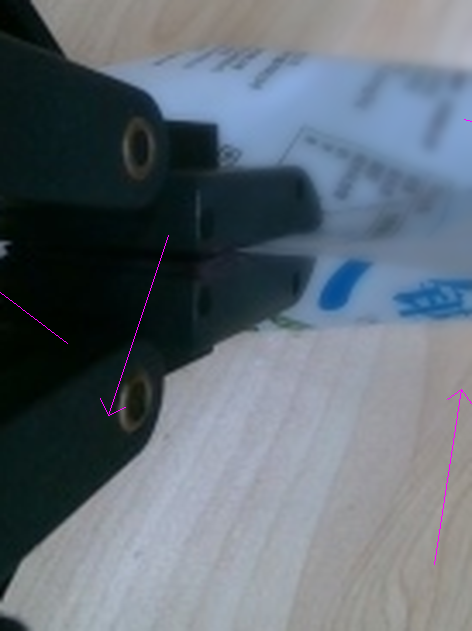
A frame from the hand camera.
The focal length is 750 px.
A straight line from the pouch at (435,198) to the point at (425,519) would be 15.9 cm long.
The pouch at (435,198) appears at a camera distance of 10.8 cm.
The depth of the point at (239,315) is 9.2 cm.
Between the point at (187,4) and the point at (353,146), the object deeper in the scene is the point at (187,4).
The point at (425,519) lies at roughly 24.3 cm from the camera.
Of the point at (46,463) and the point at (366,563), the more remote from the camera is the point at (366,563).
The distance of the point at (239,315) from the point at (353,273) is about 3.3 cm.
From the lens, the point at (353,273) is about 11.9 cm away.
